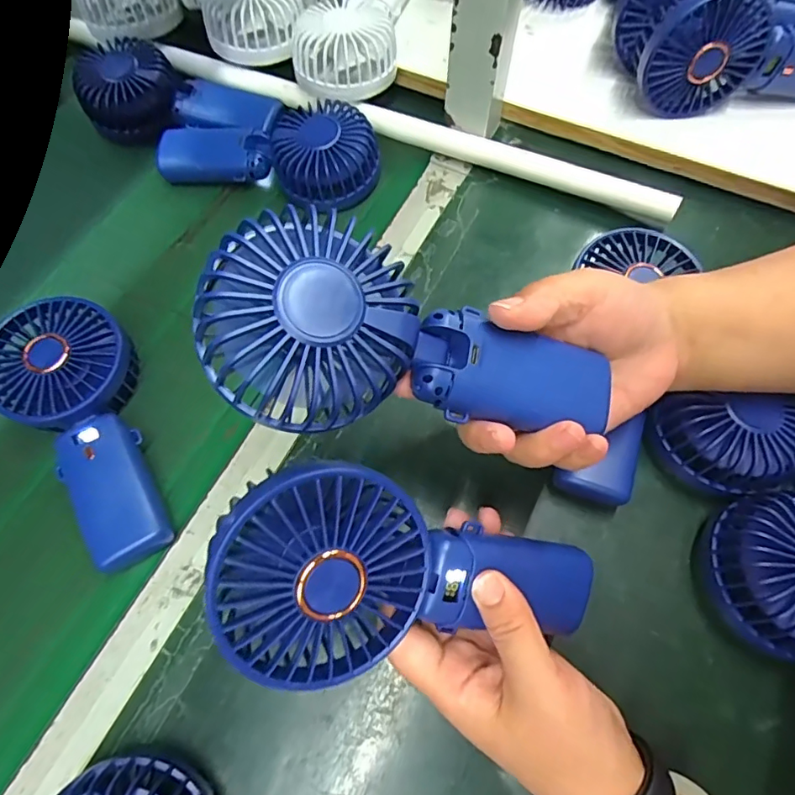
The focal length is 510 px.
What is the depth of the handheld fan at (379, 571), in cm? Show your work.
Edges: (213, 636), (585, 552)
Physical span ≈ 17.3 cm
Span in pixels = sqrt((585 - 213)^2 + (636 - 552)^2) = 381 px
Distance = focal length * physical span / span in pixels = 510 * 17.3 / 381 = 23.2 cm
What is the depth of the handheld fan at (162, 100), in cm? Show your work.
Edges: (88, 51), (269, 133)
Physical span ≈ 17.5 cm
Span in pixels = sqrt((269 - 88)^2 + (133 - 51)^2) = 199 px
Distance = focal length * physical span / span in pixels = 510 * 17.5 / 199 = 44.8 cm
